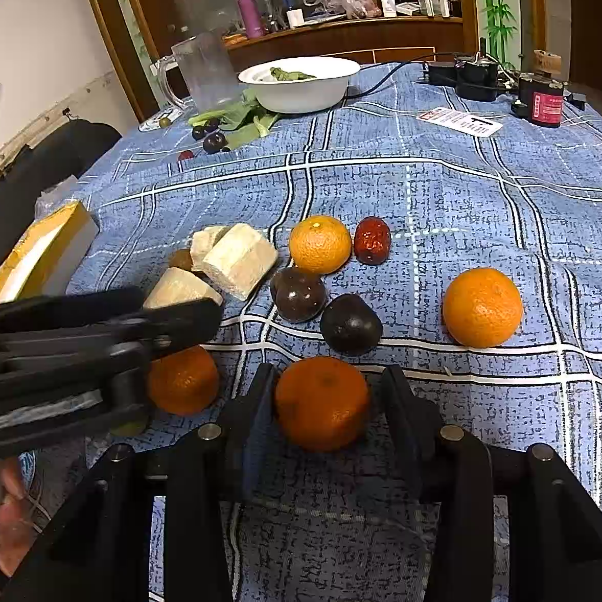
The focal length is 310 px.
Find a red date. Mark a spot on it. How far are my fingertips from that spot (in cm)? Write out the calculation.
Where the fingertips would meet: pixel (328, 376), depth: about 12.9 cm
Red date: pixel (371, 240), depth: about 16.1 cm
Forward = object depth - fingertip depth = 16.1 - 12.9 = 3.2 cm
Right of the fingertips: about 2.3 cm
Down from the fingertips: about -6.2 cm
Total distance = sqrt(forward^2 + right^2 + down^2) = sqrt(3.2^2 + 2.3^2 + (-6.2)^2) = 7.3 cm
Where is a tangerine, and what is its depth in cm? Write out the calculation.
Position in the image: (322, 403)
Edges: (276, 409), (370, 398)
Apparent size = sqrt((370 - 276)^2 + (409 - 398)^2) = 95 px
Physical size: about 3.3 cm
Distance from the camera = focal length * physical size / apparent size = 310 * 3.3 / 95 = 10.8 cm
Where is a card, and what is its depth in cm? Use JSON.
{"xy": [460, 120], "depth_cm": 27.6}
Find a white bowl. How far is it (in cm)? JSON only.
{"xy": [301, 84], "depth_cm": 28.6}
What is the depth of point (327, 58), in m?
0.356
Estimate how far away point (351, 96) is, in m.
0.362
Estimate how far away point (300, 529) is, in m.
0.092
